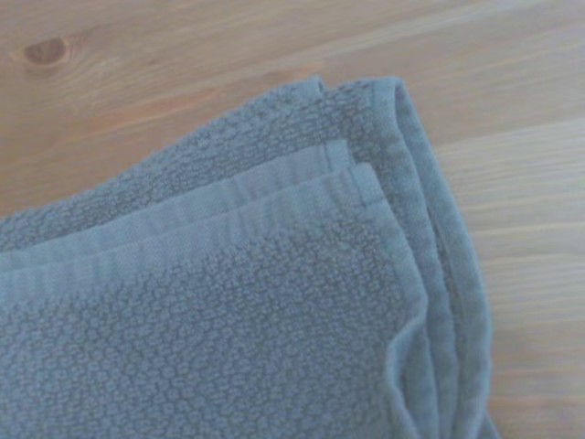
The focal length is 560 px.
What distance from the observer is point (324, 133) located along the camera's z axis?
198mm

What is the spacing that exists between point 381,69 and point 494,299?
96 mm

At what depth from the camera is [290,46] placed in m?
0.23

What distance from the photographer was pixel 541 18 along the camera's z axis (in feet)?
0.67

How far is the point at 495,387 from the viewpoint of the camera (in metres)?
0.18

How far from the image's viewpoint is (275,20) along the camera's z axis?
0.773 ft

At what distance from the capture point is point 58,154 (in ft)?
0.84

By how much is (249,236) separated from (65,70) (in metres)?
0.13

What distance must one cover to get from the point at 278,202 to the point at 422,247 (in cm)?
5.1

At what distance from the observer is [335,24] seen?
227 millimetres

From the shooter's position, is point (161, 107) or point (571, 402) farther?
point (161, 107)

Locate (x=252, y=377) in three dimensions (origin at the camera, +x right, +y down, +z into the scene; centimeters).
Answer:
(-1.4, 5.5, 20.1)

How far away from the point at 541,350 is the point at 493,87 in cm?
9.3

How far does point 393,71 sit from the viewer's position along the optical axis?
0.710 feet

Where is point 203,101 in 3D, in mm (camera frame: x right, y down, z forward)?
(-37, -51, 238)

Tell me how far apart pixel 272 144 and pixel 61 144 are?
0.11 m

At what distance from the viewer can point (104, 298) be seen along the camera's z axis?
222mm

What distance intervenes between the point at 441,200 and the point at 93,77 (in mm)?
167

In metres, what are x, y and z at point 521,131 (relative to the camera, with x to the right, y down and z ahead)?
(0.080, -0.032, 0.197)
